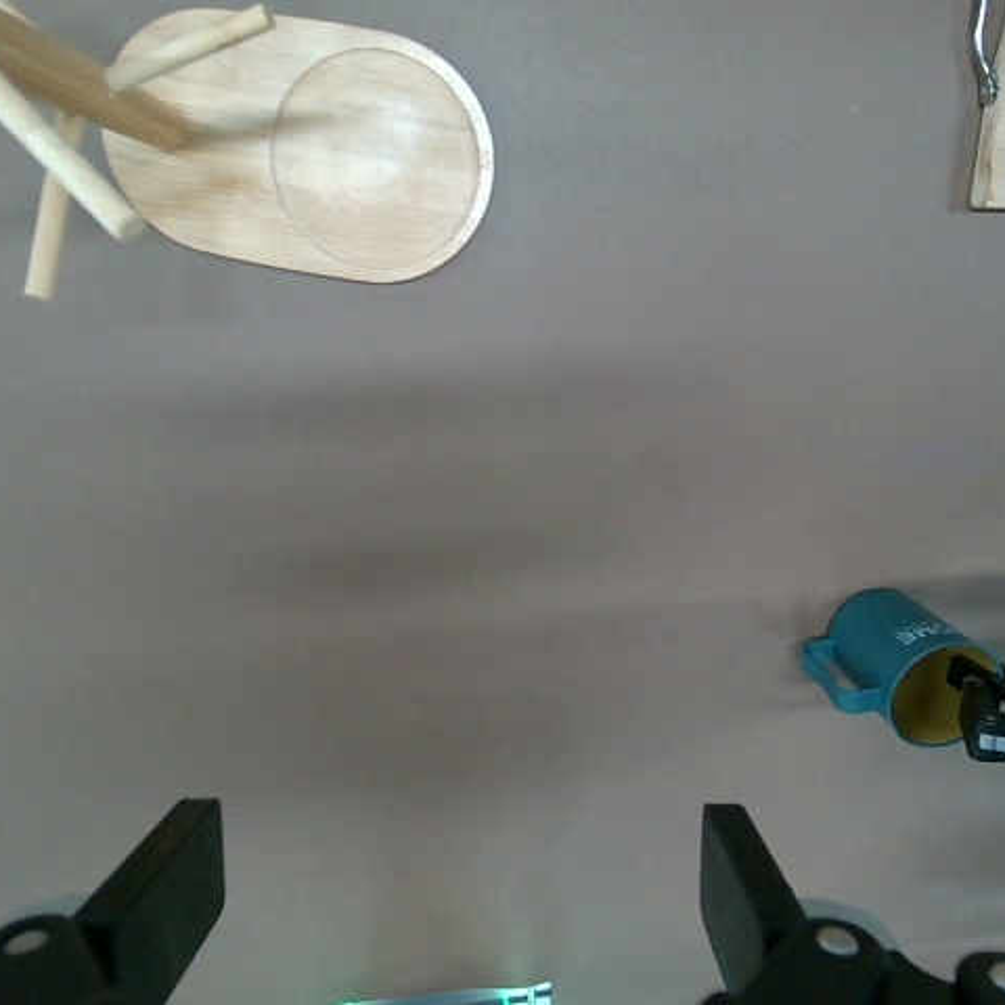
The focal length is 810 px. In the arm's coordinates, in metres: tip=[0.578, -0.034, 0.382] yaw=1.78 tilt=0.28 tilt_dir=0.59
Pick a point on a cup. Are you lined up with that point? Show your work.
Cup: at (899, 666)
Spot straight below the gripper: (436, 407)
Offset right in the image: about 0.290 m
Offset up in the image: about -0.165 m
Image right, in the arm's axes = (cos(yaw), sin(yaw)) = (cos(1.78), sin(1.78)) = (-0.208, 0.978)
Image up, in the arm's axes = (-sin(yaw), cos(yaw)) = (-0.978, -0.208)
Move = offset right * image right + offset up * image up = 0.290 * (-0.208, 0.978) + (-0.165) * (-0.978, -0.208) = (0.101, 0.318) m
Target = tip + move = (0.578, -0.034) + (0.101, 0.318) = (0.679, 0.284) m
Distance to move = sqrt(0.101^2 + 0.318^2) = 0.334 m
Lined up (within 0.02 m)? 0.334 >= 0.02, so no
